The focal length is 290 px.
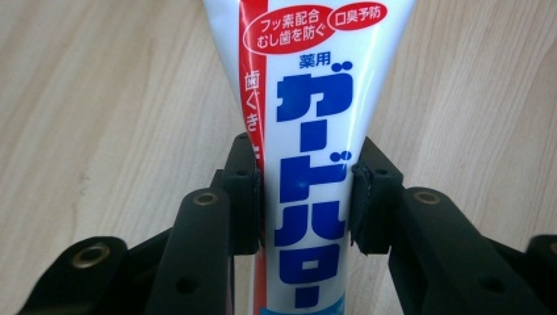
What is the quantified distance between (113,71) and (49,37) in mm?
57

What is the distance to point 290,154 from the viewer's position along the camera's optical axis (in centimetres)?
8.4

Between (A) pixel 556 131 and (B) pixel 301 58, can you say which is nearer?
(B) pixel 301 58

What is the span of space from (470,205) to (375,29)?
0.400 feet

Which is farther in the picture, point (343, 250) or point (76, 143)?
point (76, 143)

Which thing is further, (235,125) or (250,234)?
(235,125)

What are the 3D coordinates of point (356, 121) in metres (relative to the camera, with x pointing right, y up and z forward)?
(0.022, 0.010, 0.082)

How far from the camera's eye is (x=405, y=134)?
0.159m

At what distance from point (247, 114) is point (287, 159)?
0.057 feet

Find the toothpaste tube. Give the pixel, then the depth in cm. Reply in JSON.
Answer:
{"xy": [309, 131], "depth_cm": 8.2}

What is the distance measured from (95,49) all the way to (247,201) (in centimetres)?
17.7

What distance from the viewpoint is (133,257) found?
0.212 ft

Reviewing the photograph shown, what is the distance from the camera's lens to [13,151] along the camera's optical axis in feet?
0.586

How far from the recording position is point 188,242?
0.197 ft

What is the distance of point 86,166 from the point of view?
17.2 cm

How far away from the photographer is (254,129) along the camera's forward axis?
84mm

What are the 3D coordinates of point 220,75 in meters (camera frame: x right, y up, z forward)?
(-0.036, 0.051, 0.175)

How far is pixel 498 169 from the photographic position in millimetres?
152
